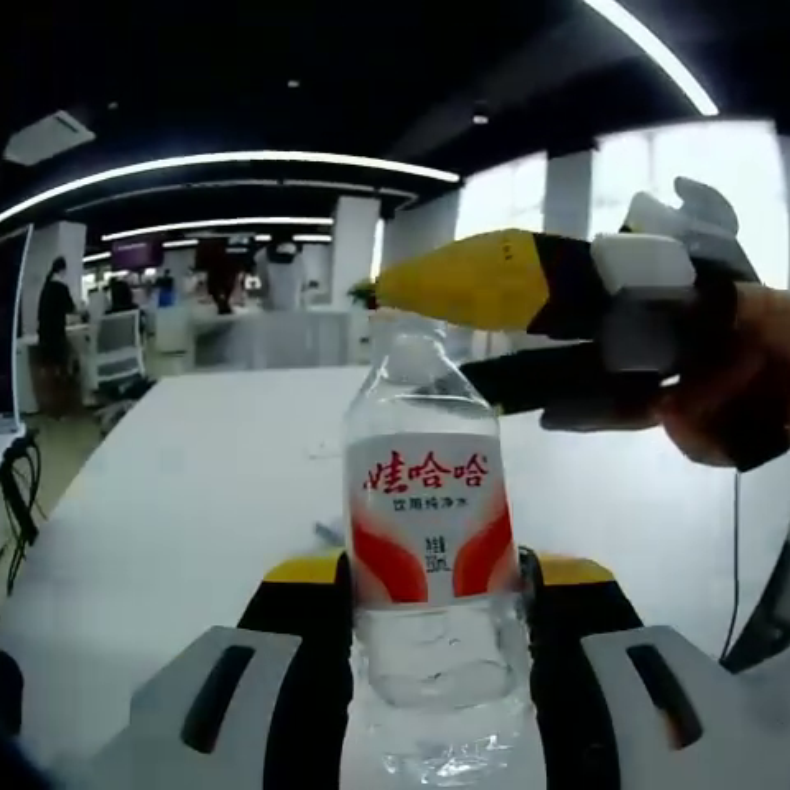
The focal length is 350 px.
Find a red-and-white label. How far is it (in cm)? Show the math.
Location: (425, 492)
Opposite edges: (351, 525), (507, 511)
Size in the image = √((507 - 351)² + (525 - 511)²) = 157 px
Actual size ≈ 4.4 cm
Depth = focal length × actual size / size in the image = 350 × 4.4 / 157 = 9.8 cm
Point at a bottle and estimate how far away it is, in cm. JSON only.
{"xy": [440, 629], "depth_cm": 7.8}
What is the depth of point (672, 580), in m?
0.31
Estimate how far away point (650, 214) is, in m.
0.13
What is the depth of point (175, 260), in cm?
438.5
